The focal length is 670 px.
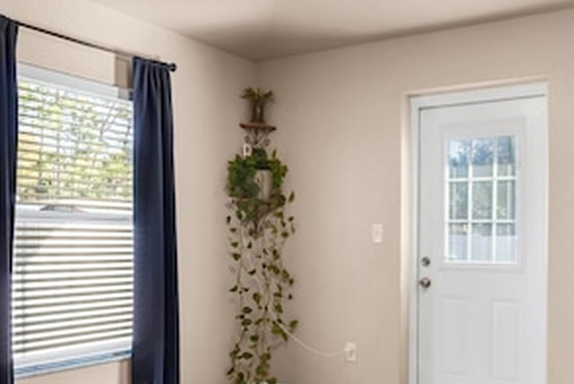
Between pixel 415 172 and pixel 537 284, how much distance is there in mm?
1141

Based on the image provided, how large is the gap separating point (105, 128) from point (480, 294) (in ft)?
8.46

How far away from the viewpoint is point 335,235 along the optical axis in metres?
4.82

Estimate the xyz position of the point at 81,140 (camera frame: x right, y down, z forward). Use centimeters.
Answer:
(-117, -28, 403)

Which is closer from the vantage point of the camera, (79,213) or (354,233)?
(79,213)

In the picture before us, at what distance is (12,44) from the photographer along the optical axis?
141 inches

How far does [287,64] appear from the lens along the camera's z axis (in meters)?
5.16

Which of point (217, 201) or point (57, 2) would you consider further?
point (217, 201)

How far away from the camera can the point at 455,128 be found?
4468mm

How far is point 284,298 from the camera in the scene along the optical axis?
16.5 ft

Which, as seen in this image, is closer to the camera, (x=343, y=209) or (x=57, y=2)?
(x=57, y=2)

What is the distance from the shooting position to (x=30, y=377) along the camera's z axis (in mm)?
3650

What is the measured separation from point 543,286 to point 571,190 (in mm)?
640

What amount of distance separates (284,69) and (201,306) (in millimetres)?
1876

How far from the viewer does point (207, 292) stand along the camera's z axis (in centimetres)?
475

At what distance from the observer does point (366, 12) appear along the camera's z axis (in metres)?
4.12

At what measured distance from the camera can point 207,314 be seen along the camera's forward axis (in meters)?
4.74

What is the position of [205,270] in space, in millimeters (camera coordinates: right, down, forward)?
(-563, 564, 4747)

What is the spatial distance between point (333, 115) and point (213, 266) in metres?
1.39

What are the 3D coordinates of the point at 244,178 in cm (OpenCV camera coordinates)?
(-29, -9, 489)

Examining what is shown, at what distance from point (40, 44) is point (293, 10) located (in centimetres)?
144
